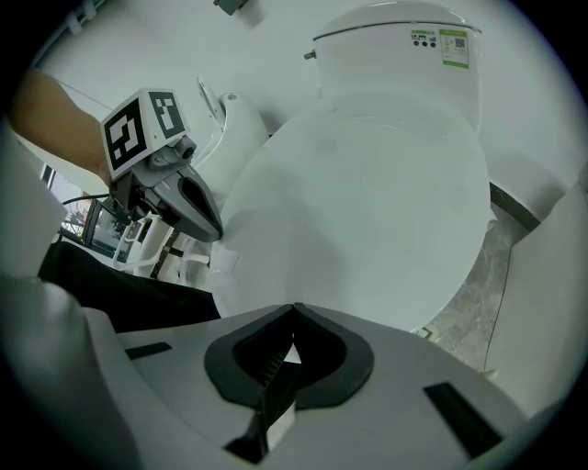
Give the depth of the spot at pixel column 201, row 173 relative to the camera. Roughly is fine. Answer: 72 cm
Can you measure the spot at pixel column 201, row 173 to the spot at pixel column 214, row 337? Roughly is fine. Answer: 97 cm
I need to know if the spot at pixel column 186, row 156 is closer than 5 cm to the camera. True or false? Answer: False
